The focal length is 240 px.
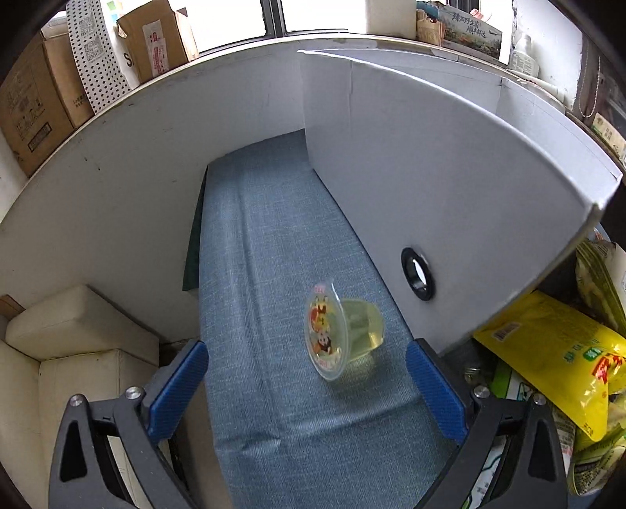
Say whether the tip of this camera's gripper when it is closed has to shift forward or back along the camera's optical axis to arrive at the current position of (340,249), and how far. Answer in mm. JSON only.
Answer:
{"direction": "forward", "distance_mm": 37}

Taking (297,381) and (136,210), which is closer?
(297,381)

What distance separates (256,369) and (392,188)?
0.388ft

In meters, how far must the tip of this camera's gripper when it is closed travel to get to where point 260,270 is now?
0.059

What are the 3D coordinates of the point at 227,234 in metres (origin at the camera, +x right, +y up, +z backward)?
(-0.066, 0.030, -0.188)

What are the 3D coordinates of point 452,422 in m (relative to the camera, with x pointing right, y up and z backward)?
(0.051, -0.053, -0.061)

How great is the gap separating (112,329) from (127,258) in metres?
0.218

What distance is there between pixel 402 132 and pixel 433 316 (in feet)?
0.256

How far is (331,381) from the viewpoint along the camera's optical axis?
0.396 feet

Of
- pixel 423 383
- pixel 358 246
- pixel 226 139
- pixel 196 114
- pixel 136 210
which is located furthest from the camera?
pixel 136 210

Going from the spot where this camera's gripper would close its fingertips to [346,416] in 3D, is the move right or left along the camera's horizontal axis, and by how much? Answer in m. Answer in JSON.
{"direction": "right", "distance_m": 0.020}

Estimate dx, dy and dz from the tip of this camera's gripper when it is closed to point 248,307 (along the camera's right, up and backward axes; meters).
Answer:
(-0.039, 0.011, -0.020)

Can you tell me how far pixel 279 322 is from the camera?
0.142 meters

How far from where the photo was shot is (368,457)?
0.311 ft

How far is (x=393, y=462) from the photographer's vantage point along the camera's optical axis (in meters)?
0.091

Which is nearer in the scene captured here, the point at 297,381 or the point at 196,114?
the point at 297,381

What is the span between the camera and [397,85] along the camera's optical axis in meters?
0.061

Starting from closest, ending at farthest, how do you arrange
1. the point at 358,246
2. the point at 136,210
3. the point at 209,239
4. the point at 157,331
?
the point at 358,246
the point at 209,239
the point at 136,210
the point at 157,331

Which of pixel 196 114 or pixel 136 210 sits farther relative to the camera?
pixel 136 210

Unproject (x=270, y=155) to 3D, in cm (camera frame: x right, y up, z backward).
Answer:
(-4.3, 13.1, -24.8)

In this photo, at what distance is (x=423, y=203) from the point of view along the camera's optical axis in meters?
0.079

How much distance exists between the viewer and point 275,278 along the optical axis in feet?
0.524

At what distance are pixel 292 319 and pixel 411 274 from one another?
74 mm

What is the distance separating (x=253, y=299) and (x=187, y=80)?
0.246 metres

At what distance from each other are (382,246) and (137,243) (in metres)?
0.394

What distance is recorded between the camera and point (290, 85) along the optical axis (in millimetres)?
216

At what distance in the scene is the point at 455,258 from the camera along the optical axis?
70 millimetres
